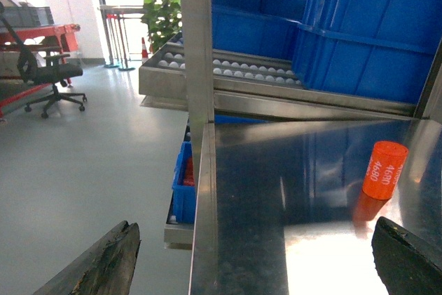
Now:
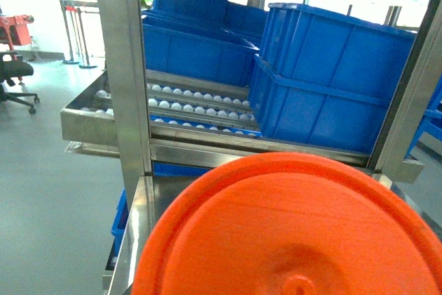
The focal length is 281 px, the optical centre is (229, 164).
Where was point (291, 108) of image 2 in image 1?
[338, 61]
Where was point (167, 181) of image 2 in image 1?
[228, 126]
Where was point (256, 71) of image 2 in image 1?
[299, 38]
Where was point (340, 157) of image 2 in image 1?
[386, 107]
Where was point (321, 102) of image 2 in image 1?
[367, 52]
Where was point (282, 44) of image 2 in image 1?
[329, 2]
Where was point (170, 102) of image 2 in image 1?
[222, 69]
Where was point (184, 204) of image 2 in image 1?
moved
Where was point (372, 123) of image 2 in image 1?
[418, 73]
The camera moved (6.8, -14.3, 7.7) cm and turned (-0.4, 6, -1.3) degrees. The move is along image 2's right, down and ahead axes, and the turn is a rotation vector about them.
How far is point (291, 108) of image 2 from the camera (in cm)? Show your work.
Match in image 1: (338, 61)
Lens distortion: small
Corrected for the turn = (338, 61) rotated by (0.4, -6, 1.3) degrees = (308, 64)
Shift in y = 64 - 108 = -44 px
Pixels from centre = 64 - 164 = -100 px
Depth = (focal length * move down - pixels from centre * move ahead) / shift = (281 * (-14.3) - (-100) * 7.7) / (-44) = (-4018.3 - (-770)) / (-44) = -3248.3 / (-44) = 73.8 cm
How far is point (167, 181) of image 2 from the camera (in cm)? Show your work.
Match in image 1: (228, 126)
Lens distortion: small
Corrected for the turn = (228, 126) rotated by (0.4, -6, 1.3) degrees = (199, 123)
Shift in y = 123 - 181 = -58 px
Pixels from centre = 123 - 164 = -41 px
Depth = (focal length * move down - pixels from centre * move ahead) / shift = (281 * (-14.3) - (-41) * 7.7) / (-58) = (-4018.3 - (-315.7)) / (-58) = -3702.6 / (-58) = 63.8 cm
